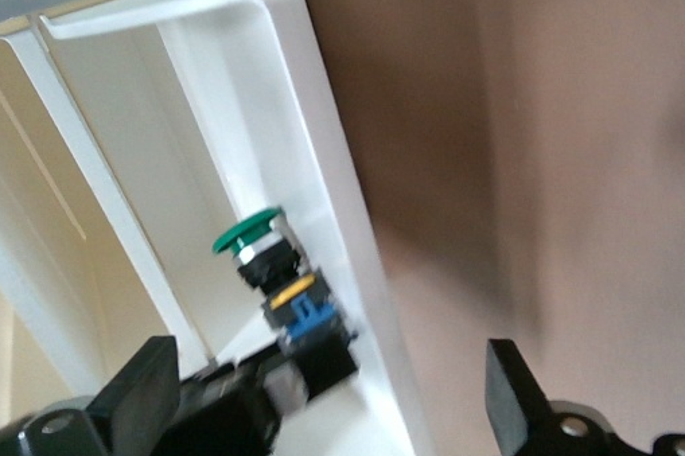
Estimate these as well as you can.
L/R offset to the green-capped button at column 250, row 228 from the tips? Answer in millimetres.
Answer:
Left: 45 mm.
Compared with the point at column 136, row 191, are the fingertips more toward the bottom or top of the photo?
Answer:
Bottom.
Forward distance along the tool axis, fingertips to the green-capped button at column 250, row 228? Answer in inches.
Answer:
3.6 in.
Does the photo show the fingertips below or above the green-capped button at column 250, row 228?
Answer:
Below.
